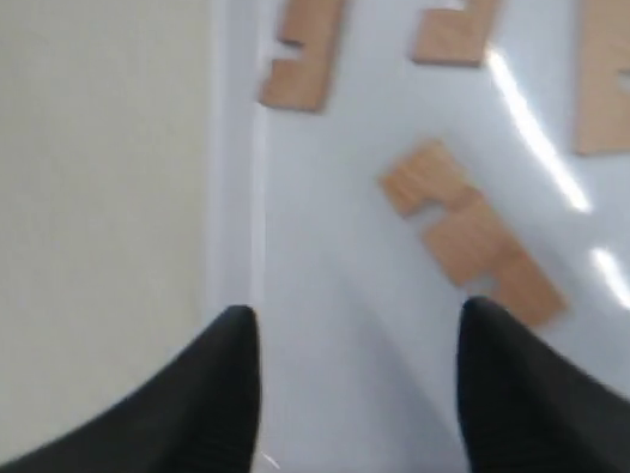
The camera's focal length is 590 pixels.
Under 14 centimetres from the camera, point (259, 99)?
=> no
